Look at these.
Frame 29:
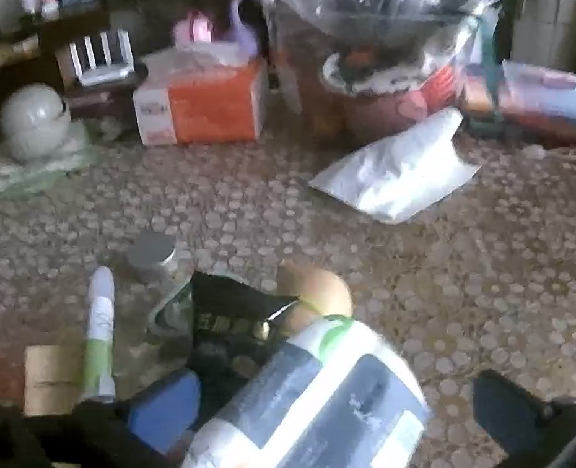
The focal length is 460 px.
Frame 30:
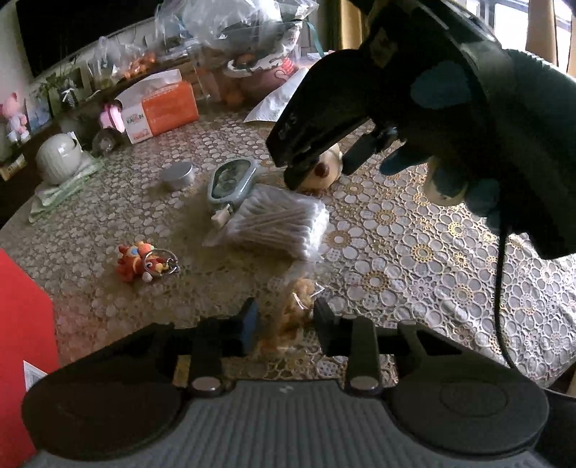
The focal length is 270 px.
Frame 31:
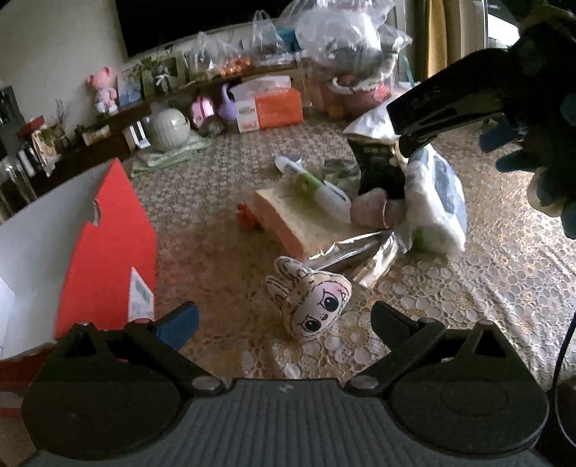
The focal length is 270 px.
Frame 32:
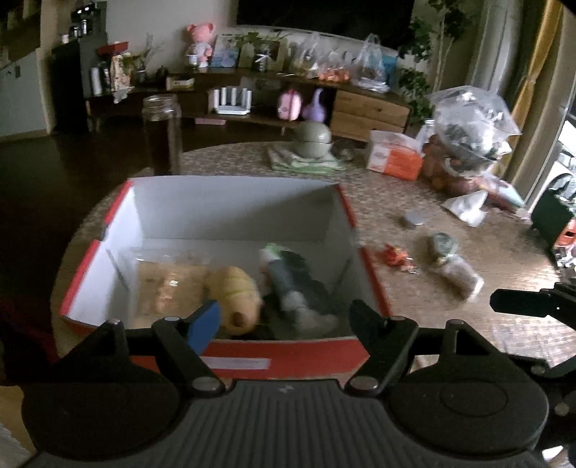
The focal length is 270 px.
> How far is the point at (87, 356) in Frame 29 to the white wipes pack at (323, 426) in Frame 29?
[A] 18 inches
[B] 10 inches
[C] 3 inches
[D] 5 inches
D
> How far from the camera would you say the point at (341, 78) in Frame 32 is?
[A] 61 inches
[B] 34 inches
A
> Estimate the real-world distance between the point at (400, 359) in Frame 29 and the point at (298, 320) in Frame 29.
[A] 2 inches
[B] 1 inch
A
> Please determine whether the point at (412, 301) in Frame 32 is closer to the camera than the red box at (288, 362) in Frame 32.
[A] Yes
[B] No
B
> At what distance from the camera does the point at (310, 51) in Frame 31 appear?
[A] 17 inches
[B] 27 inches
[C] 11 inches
A
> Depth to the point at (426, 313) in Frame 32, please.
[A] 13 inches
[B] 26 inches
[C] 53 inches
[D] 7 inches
A
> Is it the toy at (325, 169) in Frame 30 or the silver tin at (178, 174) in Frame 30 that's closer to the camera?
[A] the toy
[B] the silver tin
A
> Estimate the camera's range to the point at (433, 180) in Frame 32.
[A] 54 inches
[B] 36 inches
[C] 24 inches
C
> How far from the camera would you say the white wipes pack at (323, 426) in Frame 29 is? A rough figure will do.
7 inches
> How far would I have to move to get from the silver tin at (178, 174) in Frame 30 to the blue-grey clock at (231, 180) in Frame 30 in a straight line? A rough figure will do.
3 inches
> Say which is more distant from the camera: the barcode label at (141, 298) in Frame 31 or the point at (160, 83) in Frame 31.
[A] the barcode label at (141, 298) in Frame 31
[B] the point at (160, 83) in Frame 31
B
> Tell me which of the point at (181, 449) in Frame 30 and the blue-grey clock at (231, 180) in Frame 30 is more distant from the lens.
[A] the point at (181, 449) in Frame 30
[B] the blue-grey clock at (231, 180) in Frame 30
B
